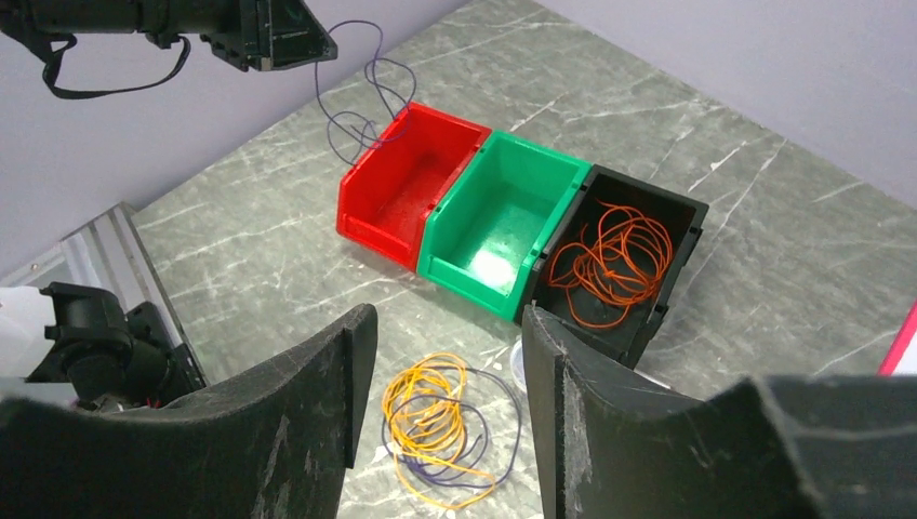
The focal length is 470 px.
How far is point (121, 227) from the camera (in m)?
0.65
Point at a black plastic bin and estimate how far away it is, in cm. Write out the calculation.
Location: (676, 213)
Edges: (558, 226), (672, 288)
Apparent span = √((672 − 558)² + (288 − 226)²) = 130 px
True span ≈ 11.7 cm
Depth = focal length × true span / apparent span = 470 × 11.7 / 130 = 42.3 cm
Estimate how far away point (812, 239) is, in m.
0.50
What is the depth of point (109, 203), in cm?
66.5
